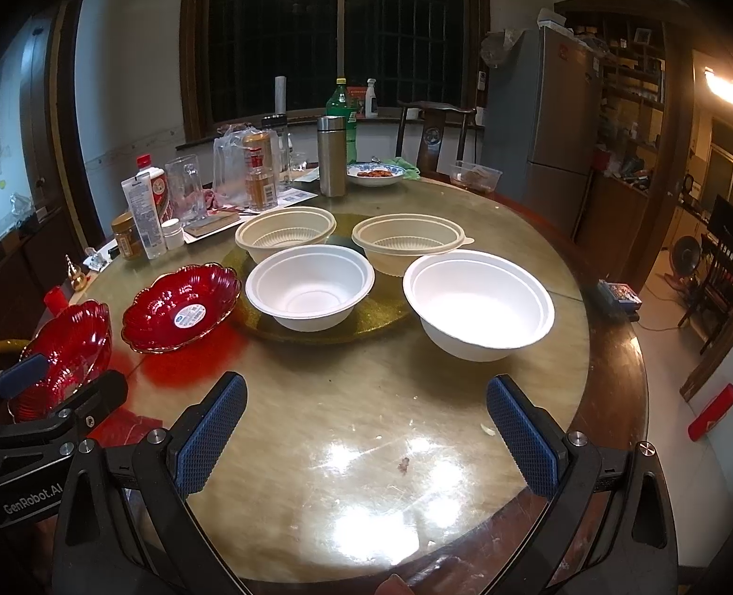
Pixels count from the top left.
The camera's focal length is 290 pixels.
distance from the spot at pixel (471, 473) to the fridge at (563, 122):
170.5 cm
depth to the fridge at (563, 122):
108.0 cm
viewer distance to the spot at pixel (227, 67):
114.3 cm
camera-to-large white bowl at (478, 303) distance:
30.1 cm
real distance the spot at pixel (268, 270) to the large white bowl at (478, 303):
23.4 cm
the spot at pixel (590, 428) depth value:
21.6 cm
3D dist the spot at pixel (590, 428) to the spot at pixel (189, 460):
34.2 cm
the spot at pixel (268, 270) z distance from camera:
31.1 cm
